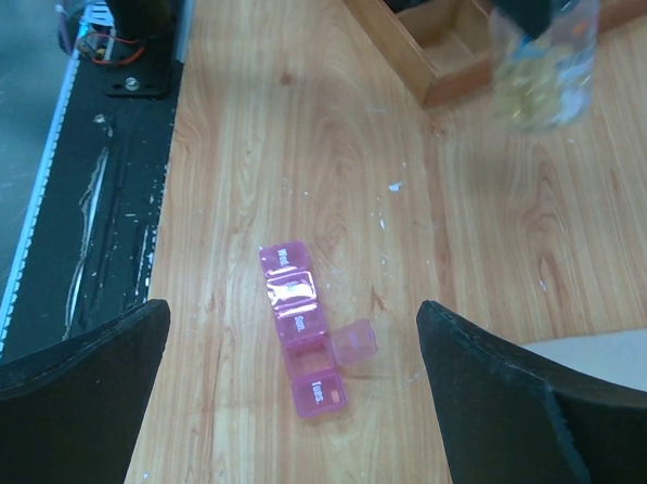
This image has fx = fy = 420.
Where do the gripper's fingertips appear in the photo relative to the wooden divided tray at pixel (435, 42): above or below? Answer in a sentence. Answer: The gripper's fingertips appear below the wooden divided tray at pixel (435, 42) in the photo.
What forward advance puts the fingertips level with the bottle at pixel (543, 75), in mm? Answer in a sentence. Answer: To be level with the bottle at pixel (543, 75), the gripper must still advance 146 millimetres.
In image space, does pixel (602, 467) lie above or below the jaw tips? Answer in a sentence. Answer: Pixel (602, 467) appears below the jaw tips in the image.
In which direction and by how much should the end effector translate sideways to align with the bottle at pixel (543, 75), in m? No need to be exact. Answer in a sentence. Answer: For the fingers to line up with the bottle at pixel (543, 75), the hand should shift 0.14 metres to the right.
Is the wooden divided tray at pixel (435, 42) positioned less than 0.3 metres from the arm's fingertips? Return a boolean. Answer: false
